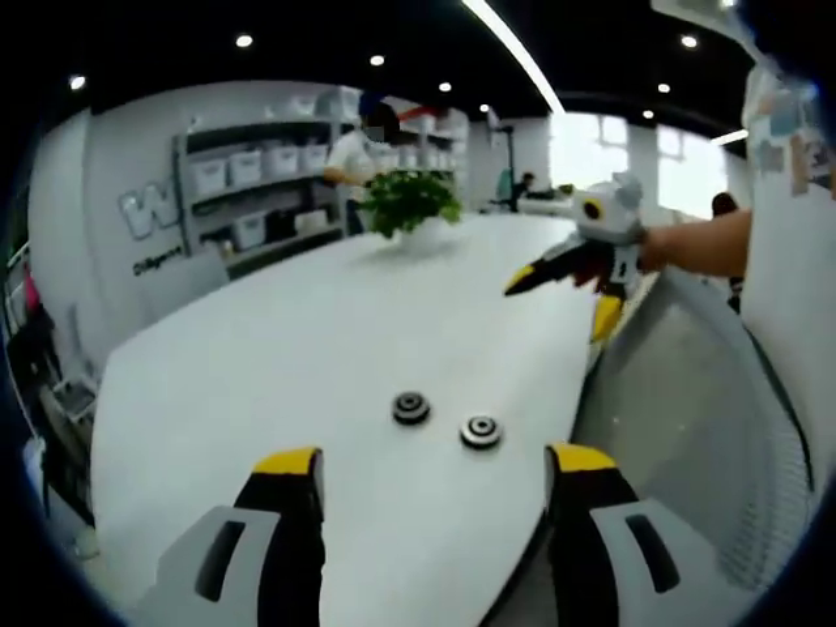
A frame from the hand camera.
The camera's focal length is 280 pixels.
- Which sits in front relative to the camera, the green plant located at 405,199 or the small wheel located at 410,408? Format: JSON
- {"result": "small wheel"}
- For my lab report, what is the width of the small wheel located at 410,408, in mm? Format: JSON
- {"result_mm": 42}
